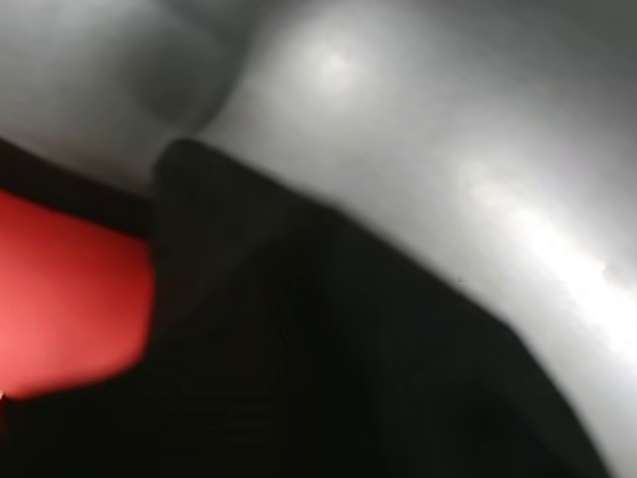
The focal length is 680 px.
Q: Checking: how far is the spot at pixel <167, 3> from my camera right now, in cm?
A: ~11.4 centimetres
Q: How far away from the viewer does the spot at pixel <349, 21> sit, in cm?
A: ~11.9 centimetres
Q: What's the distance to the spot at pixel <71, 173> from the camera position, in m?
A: ~0.133 metres
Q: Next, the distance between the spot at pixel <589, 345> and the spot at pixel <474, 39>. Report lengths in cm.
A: ~10.1 centimetres
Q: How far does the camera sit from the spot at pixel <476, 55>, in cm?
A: ~12.5 centimetres
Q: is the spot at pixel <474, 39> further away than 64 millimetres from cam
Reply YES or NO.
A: YES
